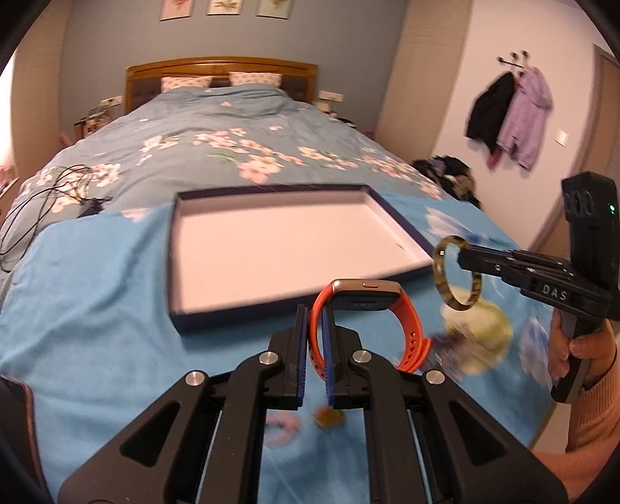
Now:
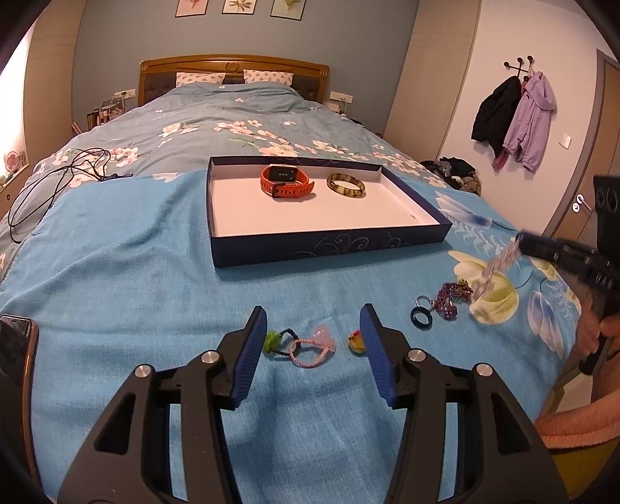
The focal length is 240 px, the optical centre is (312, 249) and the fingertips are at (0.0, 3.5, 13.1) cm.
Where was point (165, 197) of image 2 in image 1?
[132, 244]
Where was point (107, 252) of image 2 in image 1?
[78, 316]
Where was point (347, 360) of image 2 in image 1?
[313, 438]
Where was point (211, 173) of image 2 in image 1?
[179, 211]
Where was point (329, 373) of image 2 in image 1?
[294, 450]
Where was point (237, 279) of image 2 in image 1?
[202, 348]
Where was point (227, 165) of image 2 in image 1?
[196, 199]
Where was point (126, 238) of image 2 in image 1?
[94, 297]
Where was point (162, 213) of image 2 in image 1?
[128, 265]
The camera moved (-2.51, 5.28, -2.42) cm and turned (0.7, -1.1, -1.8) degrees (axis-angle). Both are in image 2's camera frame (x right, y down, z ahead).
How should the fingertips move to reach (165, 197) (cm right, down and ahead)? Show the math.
Same point in image 1: (132, 244)
Lens distortion: too large to triangulate
Depth ~ 23.9 cm
Right of the camera ~ -17.4 cm
Down from the camera ~ -6.1 cm
From the fingertips = (right, down, depth) - fingertips = (-17.4, -6.1, 23.9) - (0.0, 3.5, 13.1) = (-17.4, -9.6, 10.8) cm
Between the fingers? no
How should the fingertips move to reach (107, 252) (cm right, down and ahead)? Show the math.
Same point in image 1: (78, 316)
Lens distortion: too large to triangulate
Depth ~ 15.9 cm
Right of the camera ~ -18.8 cm
Down from the camera ~ 0.3 cm
From the fingertips = (right, down, depth) - fingertips = (-18.8, 0.3, 15.9) - (0.0, 3.5, 13.1) = (-18.8, -3.2, 2.8) cm
Between the fingers? no
